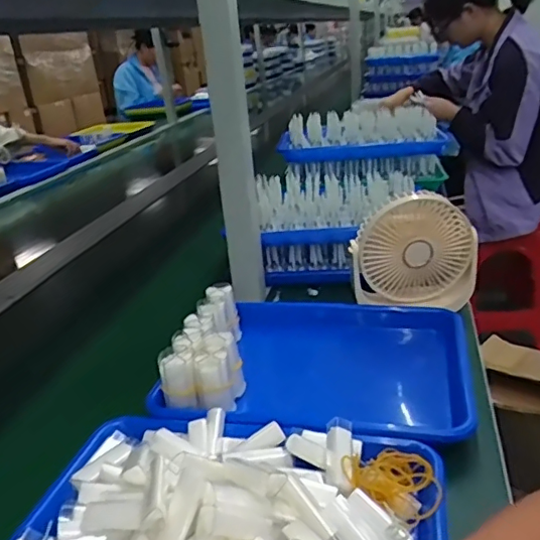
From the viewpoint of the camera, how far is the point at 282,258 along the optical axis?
0.91 meters

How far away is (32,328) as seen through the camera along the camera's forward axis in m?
2.21

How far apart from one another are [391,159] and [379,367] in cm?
44.0

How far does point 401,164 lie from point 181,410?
25.77 inches

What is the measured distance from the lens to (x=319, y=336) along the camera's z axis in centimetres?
76.4

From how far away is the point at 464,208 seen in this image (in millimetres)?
1775

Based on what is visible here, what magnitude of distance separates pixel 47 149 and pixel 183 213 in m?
0.54

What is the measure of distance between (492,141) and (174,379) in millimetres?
1302

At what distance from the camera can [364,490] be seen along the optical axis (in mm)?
442

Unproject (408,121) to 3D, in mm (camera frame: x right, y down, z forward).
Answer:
(257, -276, 1041)

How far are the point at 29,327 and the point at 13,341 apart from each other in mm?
82

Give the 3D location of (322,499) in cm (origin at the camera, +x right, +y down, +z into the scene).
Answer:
(4.2, 18.1, 44.1)

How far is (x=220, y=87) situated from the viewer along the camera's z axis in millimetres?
690

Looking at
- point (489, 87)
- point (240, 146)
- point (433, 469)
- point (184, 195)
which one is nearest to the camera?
point (433, 469)

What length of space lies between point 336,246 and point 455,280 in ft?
0.63

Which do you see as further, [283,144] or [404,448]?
[283,144]

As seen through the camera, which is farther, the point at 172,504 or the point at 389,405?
the point at 389,405

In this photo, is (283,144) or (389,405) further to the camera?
(283,144)

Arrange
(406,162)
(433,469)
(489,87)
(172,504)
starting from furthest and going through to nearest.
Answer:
(489,87)
(406,162)
(433,469)
(172,504)

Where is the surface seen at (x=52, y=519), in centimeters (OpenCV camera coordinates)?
(-17.3, 19.9, 44.7)

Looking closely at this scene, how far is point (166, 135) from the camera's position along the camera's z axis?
284.9cm

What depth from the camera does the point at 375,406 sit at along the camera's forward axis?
77.1cm

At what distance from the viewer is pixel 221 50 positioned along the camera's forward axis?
0.67 m
